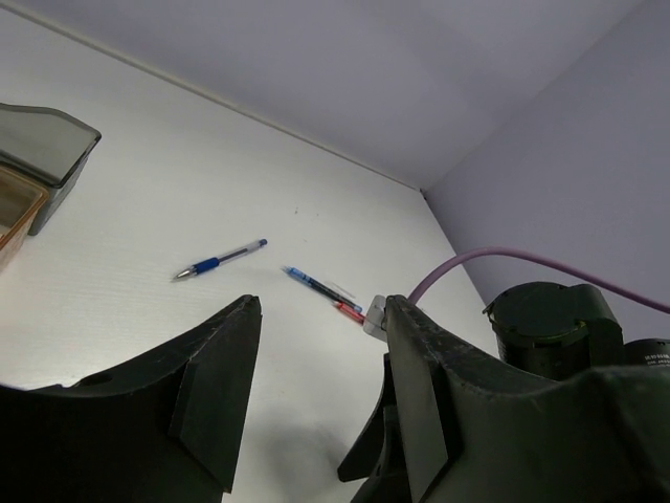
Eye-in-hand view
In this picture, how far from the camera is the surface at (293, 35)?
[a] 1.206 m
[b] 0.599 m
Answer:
b
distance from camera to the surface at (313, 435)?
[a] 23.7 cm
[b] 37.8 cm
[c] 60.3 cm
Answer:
b
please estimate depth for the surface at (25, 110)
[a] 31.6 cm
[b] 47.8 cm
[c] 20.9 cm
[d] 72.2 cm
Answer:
a
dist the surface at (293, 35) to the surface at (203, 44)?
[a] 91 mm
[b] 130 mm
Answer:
b
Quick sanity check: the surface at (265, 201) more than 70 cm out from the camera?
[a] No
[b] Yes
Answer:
a
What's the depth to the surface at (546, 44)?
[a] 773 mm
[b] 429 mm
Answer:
a
